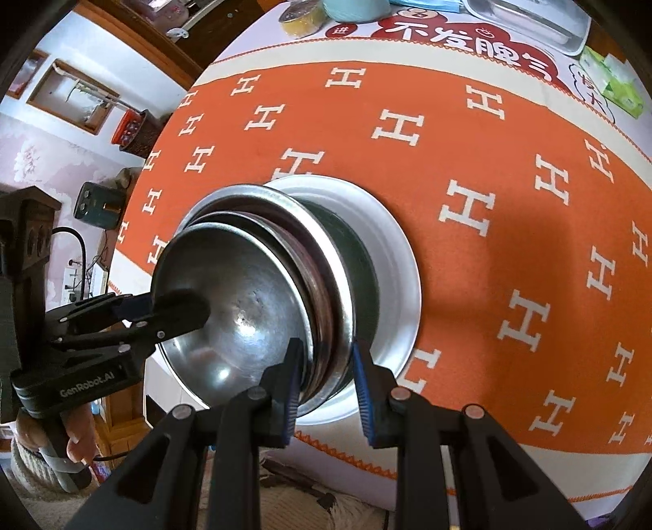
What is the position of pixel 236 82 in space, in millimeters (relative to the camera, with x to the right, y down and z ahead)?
(-154, -338, 306)

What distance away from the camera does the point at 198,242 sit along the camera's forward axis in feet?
0.434

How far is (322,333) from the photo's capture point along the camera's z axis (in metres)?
0.116

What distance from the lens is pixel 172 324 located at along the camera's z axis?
0.129 m

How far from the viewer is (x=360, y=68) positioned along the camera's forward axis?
0.237m

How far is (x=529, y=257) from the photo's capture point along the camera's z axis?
167mm

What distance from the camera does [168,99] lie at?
91.8 cm

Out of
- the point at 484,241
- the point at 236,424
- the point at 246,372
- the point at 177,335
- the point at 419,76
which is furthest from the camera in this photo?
the point at 419,76

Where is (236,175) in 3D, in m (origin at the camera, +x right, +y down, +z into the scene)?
(-0.109, -0.128, 0.269)

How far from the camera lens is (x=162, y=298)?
0.144 metres

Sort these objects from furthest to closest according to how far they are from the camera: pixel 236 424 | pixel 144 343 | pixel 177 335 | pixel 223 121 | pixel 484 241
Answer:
pixel 223 121
pixel 484 241
pixel 177 335
pixel 144 343
pixel 236 424

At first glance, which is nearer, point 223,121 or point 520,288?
point 520,288

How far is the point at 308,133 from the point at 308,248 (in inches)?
7.57

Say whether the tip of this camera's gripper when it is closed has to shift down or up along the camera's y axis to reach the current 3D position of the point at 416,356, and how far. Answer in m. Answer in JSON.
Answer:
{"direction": "down", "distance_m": 0.027}

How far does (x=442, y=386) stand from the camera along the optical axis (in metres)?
0.181

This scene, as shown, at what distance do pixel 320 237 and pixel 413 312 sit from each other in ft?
0.327

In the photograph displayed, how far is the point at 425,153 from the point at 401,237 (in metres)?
0.097

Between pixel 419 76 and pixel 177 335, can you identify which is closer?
pixel 177 335

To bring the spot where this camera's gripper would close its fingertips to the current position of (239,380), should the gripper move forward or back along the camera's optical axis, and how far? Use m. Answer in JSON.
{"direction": "forward", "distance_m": 0.021}

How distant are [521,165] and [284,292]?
0.251 meters

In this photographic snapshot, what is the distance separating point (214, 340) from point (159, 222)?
271mm

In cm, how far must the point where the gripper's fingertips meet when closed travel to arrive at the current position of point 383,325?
7.1

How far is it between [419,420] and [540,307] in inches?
7.41

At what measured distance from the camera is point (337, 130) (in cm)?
23.5

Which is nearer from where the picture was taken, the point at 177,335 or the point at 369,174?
the point at 177,335

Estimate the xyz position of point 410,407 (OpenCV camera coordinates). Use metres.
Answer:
(0.026, 0.040, 0.069)

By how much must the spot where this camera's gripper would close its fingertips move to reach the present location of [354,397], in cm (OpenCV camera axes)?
(2.1, 5.8, 5.8)
